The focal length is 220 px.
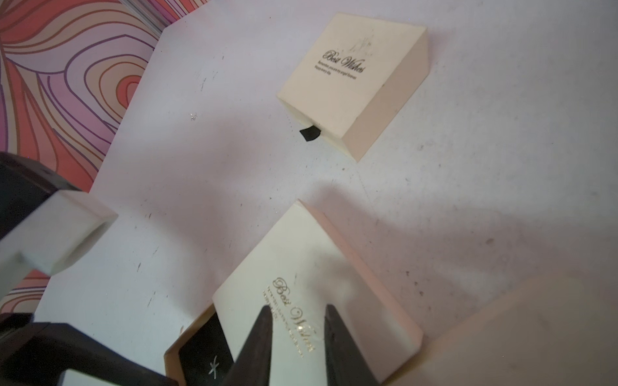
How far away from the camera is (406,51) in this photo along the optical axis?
0.139 m

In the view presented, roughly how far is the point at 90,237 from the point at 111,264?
292 mm

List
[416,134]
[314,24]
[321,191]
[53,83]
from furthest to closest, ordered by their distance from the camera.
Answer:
[53,83] → [314,24] → [321,191] → [416,134]

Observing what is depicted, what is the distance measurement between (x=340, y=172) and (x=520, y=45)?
131 millimetres

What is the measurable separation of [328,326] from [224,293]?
0.309 feet

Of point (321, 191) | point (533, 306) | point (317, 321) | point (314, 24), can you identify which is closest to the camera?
point (533, 306)

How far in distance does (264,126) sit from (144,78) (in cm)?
47.1

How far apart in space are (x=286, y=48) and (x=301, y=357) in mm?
286

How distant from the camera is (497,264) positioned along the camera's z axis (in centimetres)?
11.6

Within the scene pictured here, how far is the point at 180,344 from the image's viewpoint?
168 millimetres

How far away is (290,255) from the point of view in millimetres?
135

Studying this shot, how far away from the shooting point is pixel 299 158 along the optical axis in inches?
7.87

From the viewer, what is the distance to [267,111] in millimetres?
243

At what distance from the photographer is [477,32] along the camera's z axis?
0.520 ft

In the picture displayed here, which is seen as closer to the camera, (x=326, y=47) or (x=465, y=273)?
(x=465, y=273)

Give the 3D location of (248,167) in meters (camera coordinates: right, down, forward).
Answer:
(-0.065, -0.025, 0.229)

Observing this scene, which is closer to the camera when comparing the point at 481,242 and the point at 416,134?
the point at 481,242

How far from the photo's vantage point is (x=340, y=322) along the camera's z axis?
0.271 feet

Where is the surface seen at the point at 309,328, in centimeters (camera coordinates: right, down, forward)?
(0.0, 6.6, 11.5)

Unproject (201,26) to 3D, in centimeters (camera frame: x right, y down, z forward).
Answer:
(-21.7, -31.2, 42.6)

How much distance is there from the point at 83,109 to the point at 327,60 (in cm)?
62.2

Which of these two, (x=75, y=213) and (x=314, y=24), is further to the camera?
(x=314, y=24)

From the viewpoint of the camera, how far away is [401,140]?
0.160 metres
